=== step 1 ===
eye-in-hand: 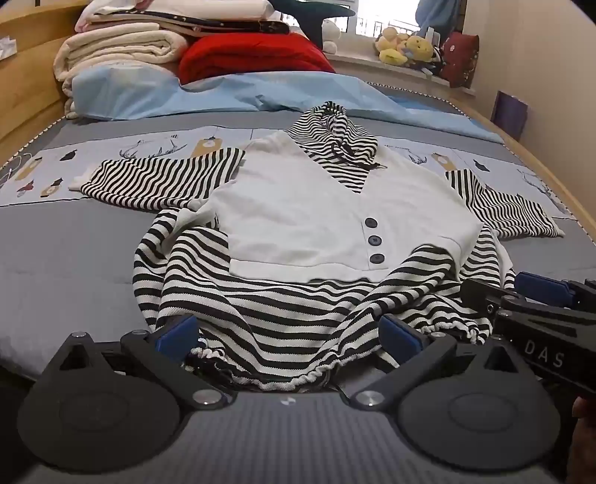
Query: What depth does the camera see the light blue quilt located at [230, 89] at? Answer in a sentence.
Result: It's roughly 0.823 meters from the lens.
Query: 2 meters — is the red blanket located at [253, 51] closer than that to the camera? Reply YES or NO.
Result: YES
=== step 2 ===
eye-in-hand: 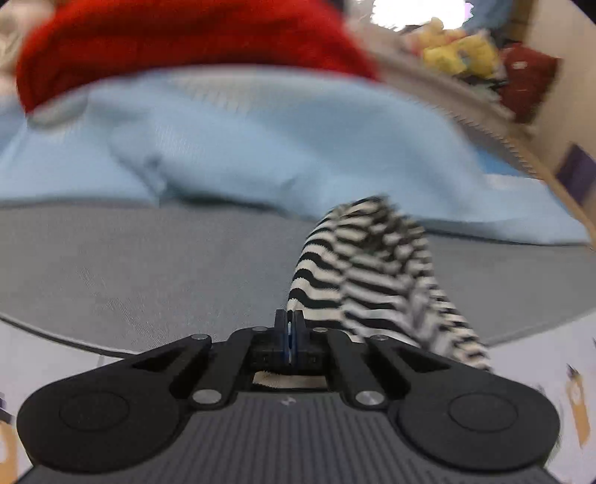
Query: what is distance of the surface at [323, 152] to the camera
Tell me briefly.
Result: Depth: 0.285 meters.
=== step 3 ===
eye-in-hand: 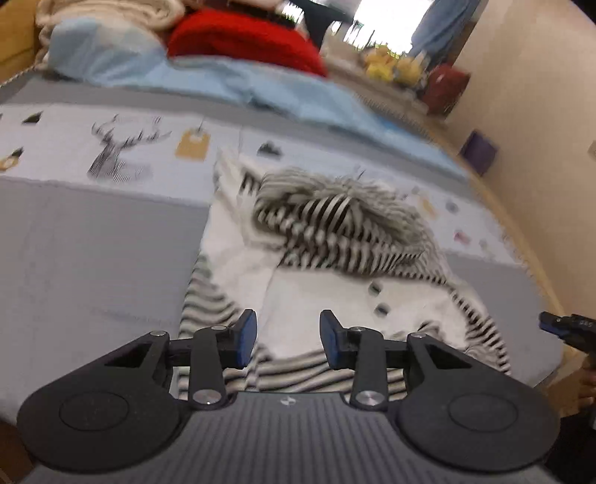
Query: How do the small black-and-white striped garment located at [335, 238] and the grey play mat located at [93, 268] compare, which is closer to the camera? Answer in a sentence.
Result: That would be the grey play mat.
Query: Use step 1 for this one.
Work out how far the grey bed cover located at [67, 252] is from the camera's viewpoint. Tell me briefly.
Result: Somewhere near 0.345 meters.
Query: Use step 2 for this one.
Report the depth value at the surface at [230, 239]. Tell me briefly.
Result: Approximately 0.255 meters.
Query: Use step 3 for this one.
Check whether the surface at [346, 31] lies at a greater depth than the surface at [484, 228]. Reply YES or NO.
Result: YES
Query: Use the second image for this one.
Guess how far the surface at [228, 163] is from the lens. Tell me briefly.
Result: Estimated at 0.264 meters.
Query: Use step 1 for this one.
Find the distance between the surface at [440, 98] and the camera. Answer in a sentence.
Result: The surface at [440, 98] sits about 1.301 meters away.
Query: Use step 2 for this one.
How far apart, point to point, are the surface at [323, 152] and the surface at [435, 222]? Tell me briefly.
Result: About 0.156 meters, straight-line.
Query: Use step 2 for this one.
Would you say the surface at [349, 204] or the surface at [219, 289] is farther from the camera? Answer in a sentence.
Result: That's the surface at [349, 204].
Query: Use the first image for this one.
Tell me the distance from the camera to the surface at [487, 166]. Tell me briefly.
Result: Roughly 0.689 meters.
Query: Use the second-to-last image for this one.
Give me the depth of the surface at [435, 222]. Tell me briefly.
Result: 0.296 meters.
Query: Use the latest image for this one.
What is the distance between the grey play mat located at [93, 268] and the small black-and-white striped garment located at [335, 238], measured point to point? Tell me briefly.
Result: Straight line: 0.331 meters.
